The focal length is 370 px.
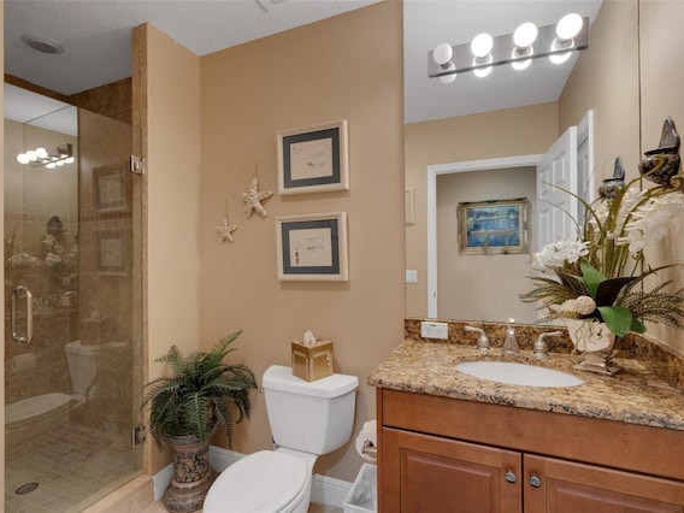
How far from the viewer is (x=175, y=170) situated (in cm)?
209

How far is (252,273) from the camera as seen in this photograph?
2126 millimetres

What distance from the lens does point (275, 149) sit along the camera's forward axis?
205cm

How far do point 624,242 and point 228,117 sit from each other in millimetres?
2022

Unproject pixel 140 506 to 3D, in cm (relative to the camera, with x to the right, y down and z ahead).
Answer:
(-102, 126, 183)

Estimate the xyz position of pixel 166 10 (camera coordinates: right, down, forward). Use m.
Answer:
(-0.88, -1.24, 1.83)

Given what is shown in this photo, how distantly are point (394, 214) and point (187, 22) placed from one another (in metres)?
1.50

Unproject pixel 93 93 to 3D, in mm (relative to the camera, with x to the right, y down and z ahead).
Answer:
(-1802, -1182, 2614)

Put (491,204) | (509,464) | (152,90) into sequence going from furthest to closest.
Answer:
(152,90) → (491,204) → (509,464)

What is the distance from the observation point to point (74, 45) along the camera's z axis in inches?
82.0

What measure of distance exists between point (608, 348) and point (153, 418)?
1956 mm

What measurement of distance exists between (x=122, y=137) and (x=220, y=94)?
2.06 ft

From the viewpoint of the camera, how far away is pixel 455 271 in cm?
170

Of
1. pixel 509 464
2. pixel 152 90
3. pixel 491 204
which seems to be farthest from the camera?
pixel 152 90

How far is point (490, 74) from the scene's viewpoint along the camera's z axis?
1.62m

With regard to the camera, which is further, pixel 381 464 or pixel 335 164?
pixel 335 164

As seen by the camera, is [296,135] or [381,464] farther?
[296,135]

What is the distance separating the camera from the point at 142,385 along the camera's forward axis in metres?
1.93

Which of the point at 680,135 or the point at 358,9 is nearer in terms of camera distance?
the point at 680,135

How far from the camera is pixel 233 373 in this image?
211cm

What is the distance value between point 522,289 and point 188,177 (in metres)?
1.89

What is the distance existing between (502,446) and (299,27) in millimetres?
2123

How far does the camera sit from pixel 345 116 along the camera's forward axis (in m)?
1.89
